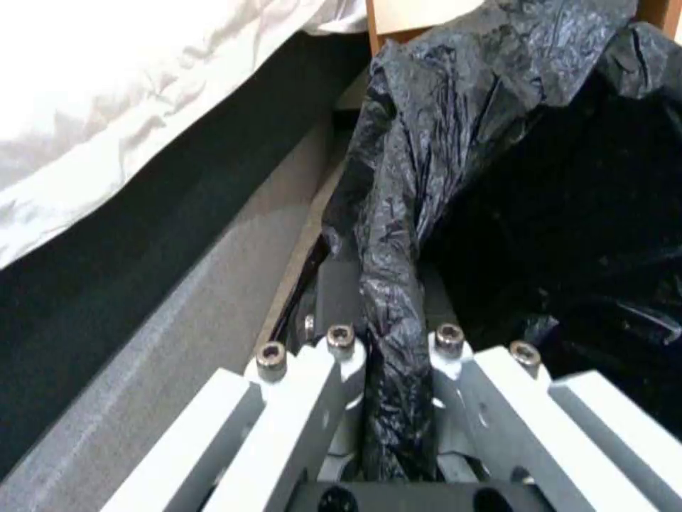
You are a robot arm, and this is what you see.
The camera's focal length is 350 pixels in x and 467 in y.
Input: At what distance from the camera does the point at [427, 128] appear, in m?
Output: 0.116
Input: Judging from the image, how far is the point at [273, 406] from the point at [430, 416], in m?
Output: 0.043
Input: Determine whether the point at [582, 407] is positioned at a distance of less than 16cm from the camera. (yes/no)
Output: Yes
